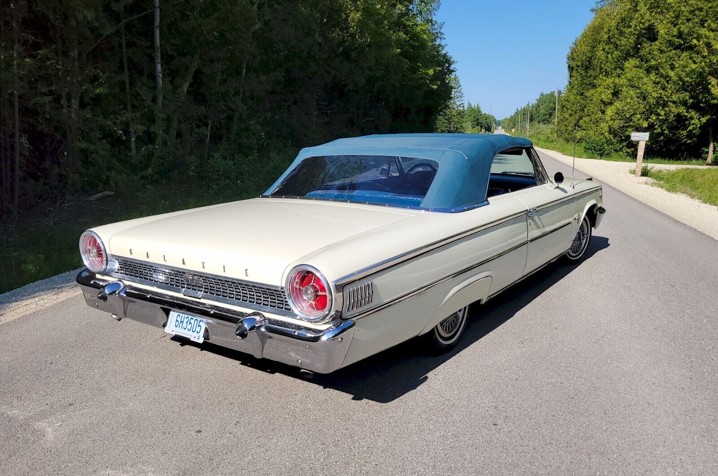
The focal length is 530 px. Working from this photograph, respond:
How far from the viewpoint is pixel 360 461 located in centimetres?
255

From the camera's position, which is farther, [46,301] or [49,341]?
[46,301]

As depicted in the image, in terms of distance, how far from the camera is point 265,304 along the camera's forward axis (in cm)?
287

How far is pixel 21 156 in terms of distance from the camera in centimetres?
965

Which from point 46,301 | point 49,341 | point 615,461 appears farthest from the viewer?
point 46,301

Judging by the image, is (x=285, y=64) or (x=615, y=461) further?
(x=285, y=64)

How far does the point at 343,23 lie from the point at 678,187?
15.9 meters

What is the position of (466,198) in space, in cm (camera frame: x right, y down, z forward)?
(77, -28, 381)

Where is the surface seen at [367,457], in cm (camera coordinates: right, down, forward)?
(4, 106, 259)

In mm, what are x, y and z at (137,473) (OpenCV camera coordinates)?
(-1029, 1089, 2473)

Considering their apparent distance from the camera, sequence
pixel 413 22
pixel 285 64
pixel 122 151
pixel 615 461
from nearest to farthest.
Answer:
pixel 615 461 → pixel 122 151 → pixel 285 64 → pixel 413 22

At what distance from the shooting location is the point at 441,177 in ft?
12.5

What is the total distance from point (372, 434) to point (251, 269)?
42.2 inches

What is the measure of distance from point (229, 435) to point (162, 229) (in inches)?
55.9

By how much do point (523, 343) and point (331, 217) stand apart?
5.61 feet

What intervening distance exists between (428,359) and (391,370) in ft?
1.03

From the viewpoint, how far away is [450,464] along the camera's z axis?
253 centimetres

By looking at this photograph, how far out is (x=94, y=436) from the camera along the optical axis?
2.77m

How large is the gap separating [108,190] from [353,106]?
64.5ft

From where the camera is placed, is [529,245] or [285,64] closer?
[529,245]

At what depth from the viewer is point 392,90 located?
33.6m

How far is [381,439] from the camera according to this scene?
8.99 ft

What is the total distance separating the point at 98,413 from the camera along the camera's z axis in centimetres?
300
